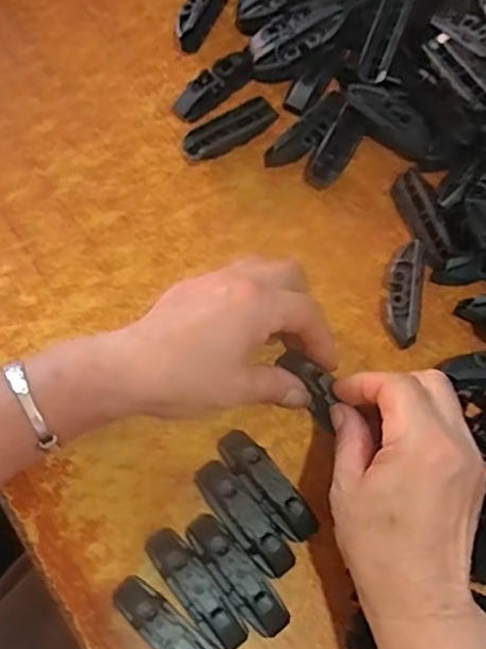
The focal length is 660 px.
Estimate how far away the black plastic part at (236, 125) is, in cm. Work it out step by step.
Edge pixels: (185, 154), (273, 108)
Real size ≈ 6.8 cm
Size in pixels = sqrt((273 - 185)^2 + (154 - 108)^2) = 99 px
Depth = focal length * real size / size in pixels = 660 * 6.8 / 99 = 45.3 cm
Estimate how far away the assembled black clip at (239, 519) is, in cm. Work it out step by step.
Edge pixels: (201, 467), (289, 570)
Real size ≈ 7.7 cm
Size in pixels = sqrt((289 - 201)^2 + (570 - 467)^2) = 135 px
Depth = focal length * real size / size in pixels = 660 * 7.7 / 135 = 37.6 cm
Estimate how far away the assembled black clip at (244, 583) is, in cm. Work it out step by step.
Edge pixels: (197, 517), (281, 632)
Real size ≈ 7.8 cm
Size in pixels = sqrt((281 - 197)^2 + (632 - 517)^2) = 142 px
Depth = focal length * real size / size in pixels = 660 * 7.8 / 142 = 36.3 cm
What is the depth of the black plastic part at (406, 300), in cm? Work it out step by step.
Edge pixels: (410, 240), (400, 349)
Real size ≈ 7.1 cm
Size in pixels = sqrt((410 - 400)^2 + (349 - 240)^2) = 109 px
Depth = focal length * real size / size in pixels = 660 * 7.1 / 109 = 43.0 cm
